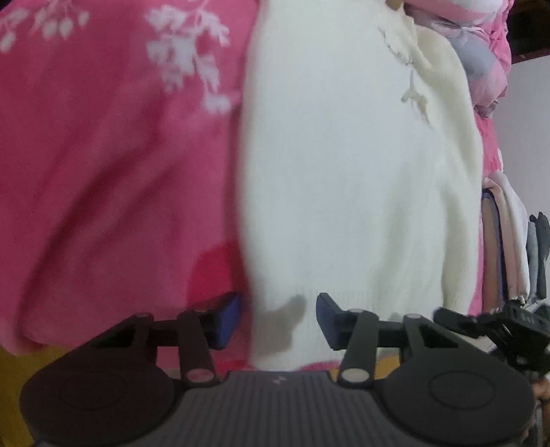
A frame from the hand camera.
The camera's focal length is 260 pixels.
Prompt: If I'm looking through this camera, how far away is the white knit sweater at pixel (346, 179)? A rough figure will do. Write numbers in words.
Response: Nineteen centimetres.

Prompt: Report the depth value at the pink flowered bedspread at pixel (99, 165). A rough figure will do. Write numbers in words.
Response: Eleven centimetres.

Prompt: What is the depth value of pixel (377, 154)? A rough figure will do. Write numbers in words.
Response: Twenty-one centimetres.

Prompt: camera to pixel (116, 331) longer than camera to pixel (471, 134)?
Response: Nope.

